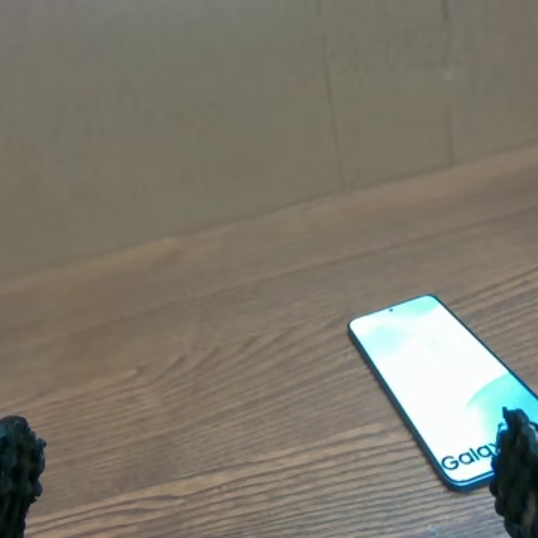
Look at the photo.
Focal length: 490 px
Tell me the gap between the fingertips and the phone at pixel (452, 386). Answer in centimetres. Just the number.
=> 24.1
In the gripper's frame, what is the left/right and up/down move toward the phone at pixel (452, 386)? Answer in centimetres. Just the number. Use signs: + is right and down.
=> (11.3, 12.7)
